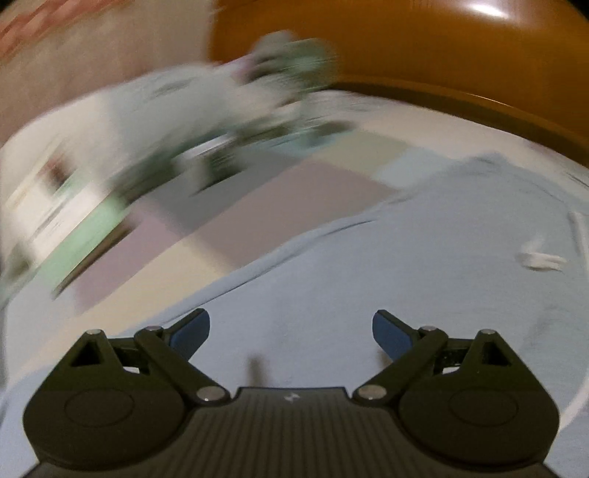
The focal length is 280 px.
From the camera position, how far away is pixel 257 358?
20.3cm

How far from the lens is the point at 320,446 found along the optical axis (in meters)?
0.04

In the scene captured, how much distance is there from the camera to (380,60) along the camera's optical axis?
67.1 cm

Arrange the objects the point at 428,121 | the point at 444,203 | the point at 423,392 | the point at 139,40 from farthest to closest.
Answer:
the point at 139,40, the point at 428,121, the point at 444,203, the point at 423,392

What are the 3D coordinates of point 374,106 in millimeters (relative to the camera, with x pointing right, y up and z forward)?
(225, 382, 647)

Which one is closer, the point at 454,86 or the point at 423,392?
the point at 423,392

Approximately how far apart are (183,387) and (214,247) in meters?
0.26

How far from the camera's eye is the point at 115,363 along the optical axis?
62 millimetres

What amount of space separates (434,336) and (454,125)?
64.8cm

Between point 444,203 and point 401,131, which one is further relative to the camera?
point 401,131

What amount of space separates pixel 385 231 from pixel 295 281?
0.12m

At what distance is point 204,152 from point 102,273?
0.23 metres

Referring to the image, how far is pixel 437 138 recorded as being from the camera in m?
0.47

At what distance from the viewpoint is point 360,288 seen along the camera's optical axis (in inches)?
9.36

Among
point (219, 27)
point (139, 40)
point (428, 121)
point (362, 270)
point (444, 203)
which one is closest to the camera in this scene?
point (362, 270)

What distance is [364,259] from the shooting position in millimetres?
262

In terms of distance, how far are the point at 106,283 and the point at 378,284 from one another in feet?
1.02

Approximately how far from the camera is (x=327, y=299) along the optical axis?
23.5 cm

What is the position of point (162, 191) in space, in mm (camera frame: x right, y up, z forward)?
(-224, 99, 434)

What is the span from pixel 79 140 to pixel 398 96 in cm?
81.9

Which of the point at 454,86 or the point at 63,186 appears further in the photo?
the point at 454,86

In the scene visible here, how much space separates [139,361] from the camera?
84 mm

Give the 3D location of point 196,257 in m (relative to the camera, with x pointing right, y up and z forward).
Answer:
(-0.106, -0.011, 0.295)
